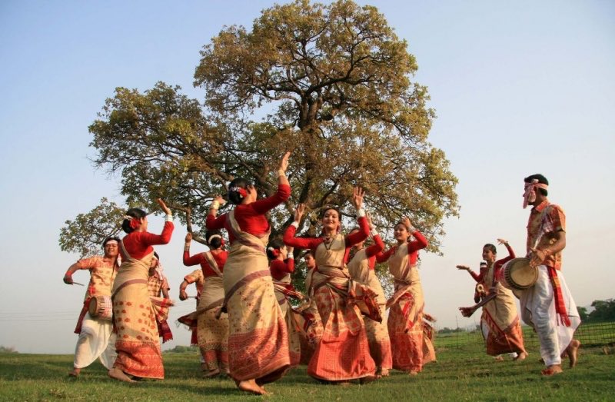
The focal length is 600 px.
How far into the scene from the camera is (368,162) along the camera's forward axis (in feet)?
55.3

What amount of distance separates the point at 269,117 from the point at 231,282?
14.4 metres

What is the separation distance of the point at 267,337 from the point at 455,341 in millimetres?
14382

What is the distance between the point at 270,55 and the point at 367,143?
13.3 ft

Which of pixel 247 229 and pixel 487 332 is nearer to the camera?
pixel 247 229

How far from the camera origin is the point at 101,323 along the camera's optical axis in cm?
855

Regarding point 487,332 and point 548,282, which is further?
point 487,332

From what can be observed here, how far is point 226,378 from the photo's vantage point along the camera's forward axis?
28.5 ft

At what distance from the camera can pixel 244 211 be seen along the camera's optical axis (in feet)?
21.4

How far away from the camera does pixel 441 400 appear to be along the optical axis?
5.26 metres

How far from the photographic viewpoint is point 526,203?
7.45 metres

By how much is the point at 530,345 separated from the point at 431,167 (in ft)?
21.4

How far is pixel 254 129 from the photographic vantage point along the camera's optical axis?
64.8 feet

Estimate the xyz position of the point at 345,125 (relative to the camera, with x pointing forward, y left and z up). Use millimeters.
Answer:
(17625, -1123, 2223)

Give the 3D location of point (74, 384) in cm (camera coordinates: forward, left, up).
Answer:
(676, 263, -208)

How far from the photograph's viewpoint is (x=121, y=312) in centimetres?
747

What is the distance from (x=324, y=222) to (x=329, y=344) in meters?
1.61

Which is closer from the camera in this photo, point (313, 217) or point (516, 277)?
point (516, 277)

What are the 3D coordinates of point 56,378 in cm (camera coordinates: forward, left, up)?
(782, 329, -233)

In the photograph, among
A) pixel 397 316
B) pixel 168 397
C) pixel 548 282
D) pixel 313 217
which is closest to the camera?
pixel 168 397

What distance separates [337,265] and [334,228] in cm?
50

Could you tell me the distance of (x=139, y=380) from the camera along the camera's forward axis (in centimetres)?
742

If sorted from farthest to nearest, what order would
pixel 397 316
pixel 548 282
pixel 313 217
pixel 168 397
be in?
pixel 313 217 > pixel 397 316 > pixel 548 282 > pixel 168 397
